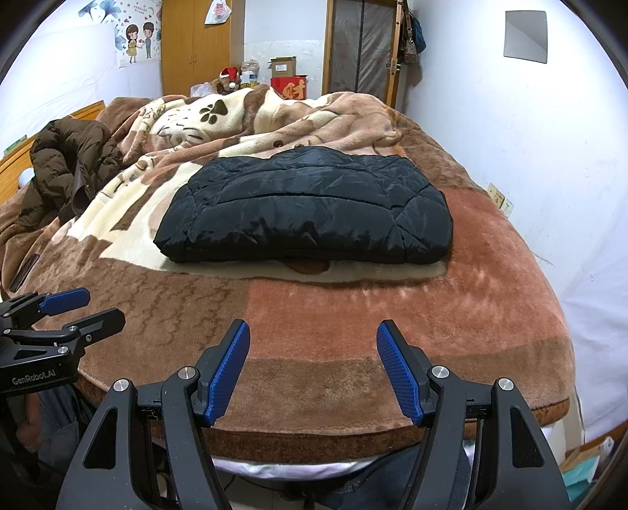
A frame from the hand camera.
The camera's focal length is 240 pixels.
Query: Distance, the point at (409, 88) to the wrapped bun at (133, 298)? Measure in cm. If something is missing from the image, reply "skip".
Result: skip
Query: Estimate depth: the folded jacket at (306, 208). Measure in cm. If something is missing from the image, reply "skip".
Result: 32.9
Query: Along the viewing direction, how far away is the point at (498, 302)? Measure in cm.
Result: 28.8
